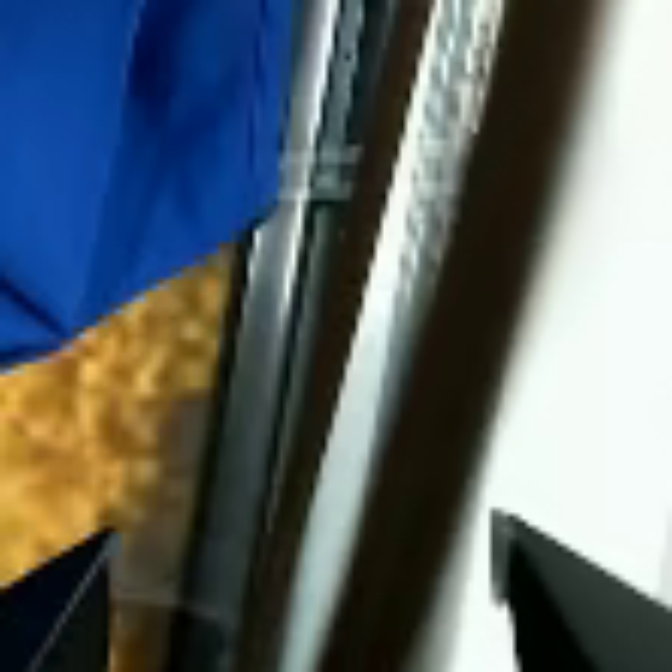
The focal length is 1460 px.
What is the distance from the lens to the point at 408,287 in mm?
380

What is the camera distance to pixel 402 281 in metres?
0.380

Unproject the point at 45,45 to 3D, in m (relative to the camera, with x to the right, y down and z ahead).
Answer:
(-0.058, -0.058, 0.287)

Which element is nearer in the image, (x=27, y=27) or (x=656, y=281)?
(x=27, y=27)

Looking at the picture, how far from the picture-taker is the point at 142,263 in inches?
12.77

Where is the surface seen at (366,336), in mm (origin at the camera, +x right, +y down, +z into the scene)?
(8, 0, 377)

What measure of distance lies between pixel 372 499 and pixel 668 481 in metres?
0.088

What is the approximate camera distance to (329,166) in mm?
372

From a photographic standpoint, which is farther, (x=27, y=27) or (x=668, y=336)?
(x=668, y=336)

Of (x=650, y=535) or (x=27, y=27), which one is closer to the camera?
(x=27, y=27)

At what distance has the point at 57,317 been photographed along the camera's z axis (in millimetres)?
288

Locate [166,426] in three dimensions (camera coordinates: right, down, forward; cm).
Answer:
(-4.2, 2.2, 35.8)

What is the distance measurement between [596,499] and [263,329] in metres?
0.106

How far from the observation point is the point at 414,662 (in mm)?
386

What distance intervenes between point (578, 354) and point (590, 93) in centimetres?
7.0

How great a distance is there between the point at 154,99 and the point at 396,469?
0.118 m

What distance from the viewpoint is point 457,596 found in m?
0.388

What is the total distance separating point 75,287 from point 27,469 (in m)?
0.070

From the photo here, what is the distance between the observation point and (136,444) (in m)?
0.354

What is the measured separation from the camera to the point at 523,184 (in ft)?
1.275

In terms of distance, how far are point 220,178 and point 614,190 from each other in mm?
117
